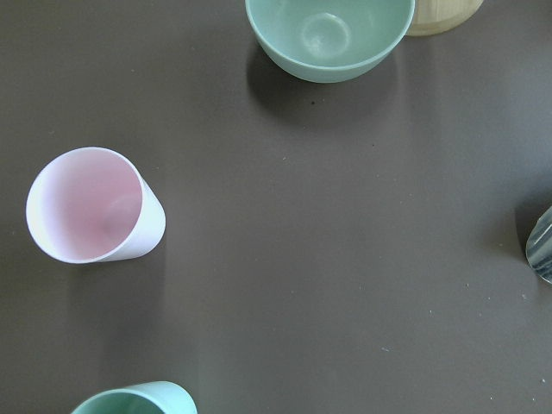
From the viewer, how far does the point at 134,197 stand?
1.115 ft

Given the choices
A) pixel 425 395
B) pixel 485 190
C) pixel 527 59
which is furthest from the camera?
pixel 527 59

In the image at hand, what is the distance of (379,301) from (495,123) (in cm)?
18.8

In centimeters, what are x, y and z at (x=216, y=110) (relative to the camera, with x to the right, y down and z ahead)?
(-5.5, -8.5, 35.8)

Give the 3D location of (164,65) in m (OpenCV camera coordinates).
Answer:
(-0.105, -0.130, 0.370)

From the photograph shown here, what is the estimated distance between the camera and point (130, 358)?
313 millimetres

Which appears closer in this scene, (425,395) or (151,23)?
(425,395)

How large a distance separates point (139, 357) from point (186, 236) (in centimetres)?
10.1

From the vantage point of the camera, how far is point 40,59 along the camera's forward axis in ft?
1.229

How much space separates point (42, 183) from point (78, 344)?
136 millimetres

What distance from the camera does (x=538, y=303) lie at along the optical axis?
315 mm

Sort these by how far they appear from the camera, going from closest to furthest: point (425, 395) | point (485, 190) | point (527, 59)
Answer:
point (425, 395) < point (485, 190) < point (527, 59)

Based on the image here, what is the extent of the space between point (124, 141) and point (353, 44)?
0.728 feet

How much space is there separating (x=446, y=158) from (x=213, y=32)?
0.242 m

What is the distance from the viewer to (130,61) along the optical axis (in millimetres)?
372

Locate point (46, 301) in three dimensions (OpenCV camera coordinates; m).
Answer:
(-0.188, 0.078, 0.324)

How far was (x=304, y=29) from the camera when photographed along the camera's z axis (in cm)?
36.5

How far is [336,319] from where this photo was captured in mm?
316

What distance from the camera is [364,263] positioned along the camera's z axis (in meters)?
0.325

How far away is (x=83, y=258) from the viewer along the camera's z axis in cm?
26.5

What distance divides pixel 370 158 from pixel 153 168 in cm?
18.8

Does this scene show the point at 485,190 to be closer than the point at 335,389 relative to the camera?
No

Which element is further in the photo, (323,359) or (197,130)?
(197,130)
